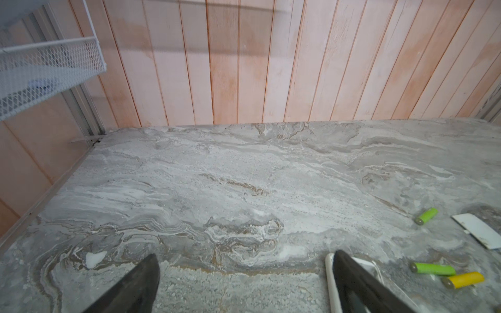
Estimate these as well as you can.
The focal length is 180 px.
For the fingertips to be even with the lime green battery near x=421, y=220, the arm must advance 12 centimeters.
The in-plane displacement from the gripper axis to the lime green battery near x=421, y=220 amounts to 25 centimeters to the right and 9 centimeters down.
